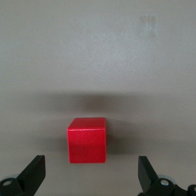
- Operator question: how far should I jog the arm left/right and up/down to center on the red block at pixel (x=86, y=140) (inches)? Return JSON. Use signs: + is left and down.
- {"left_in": 0.4, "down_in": -0.3}
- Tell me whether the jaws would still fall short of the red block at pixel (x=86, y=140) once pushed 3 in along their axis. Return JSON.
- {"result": false}
